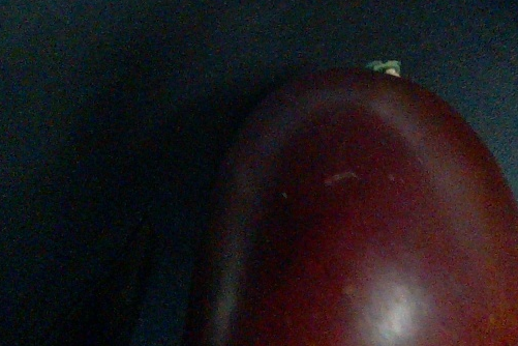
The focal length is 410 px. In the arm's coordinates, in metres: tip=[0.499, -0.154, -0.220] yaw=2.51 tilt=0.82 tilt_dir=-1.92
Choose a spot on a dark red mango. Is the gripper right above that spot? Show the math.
Dark red mango: pixel (369, 249)
Spot straight below the gripper: (311, 221)
Gap right in the picture ≈ 0.016 m
Gap up in the picture ≈ -0.005 m
Picture right, in the arm's axes = (cos(yaw), sin(yaw)) = (cos(2.51), sin(2.51)) = (-0.807, 0.590)
Picture up, in the arm's axes = (-sin(yaw), cos(yaw)) = (-0.590, -0.807)
Move = gap right × picture right + gap up × picture up = 0.016 × (-0.807, 0.590) + (-0.005) × (-0.590, -0.807) = (-0.010, 0.013) m
Target = tip + move = (0.499, -0.154) + (-0.010, 0.013) = (0.489, -0.141) m
Distance to move = √((-0.010)² + 0.013²) = 0.016 m
Lined up (within 0.02 m)? 0.016 < 0.02, so yes
